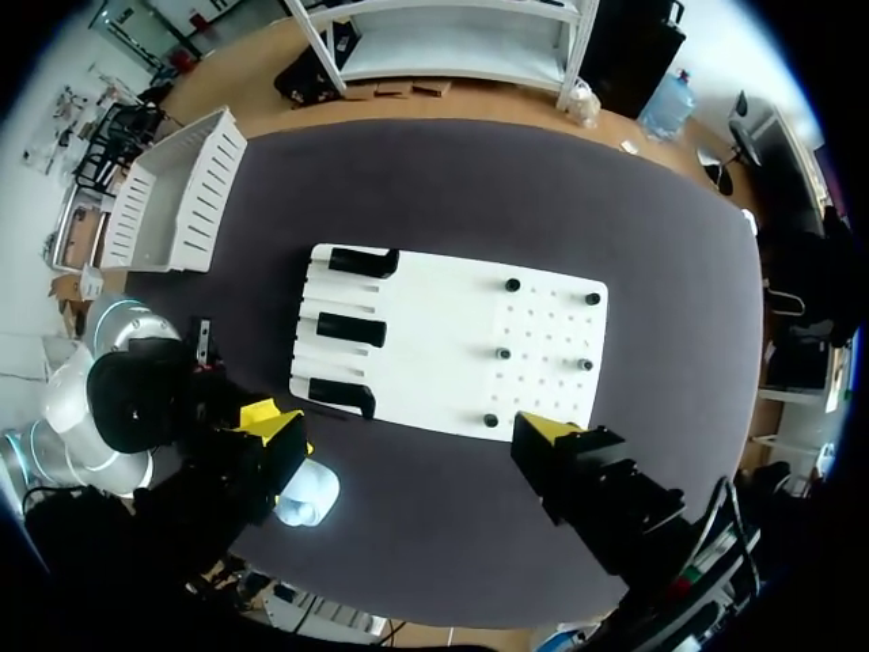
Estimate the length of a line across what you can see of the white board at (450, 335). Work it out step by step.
Physical size ≈ 15.6 cm
Endpoints: (437, 430), (461, 259)
Size in pixels = sqrt((461 - 437)^2 + (430 - 259)^2) = 173 px
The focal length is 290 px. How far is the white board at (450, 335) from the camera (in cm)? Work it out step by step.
Depth = focal length * physical size / size in pixels = 290 * 15.6 / 173 = 26.2 cm
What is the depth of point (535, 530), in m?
0.227
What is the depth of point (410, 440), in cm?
25.5
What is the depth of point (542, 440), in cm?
8.2
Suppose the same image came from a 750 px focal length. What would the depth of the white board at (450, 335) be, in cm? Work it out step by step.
Depth = focal length * physical size / size in pixels = 750 * 15.6 / 173 = 67.6 cm
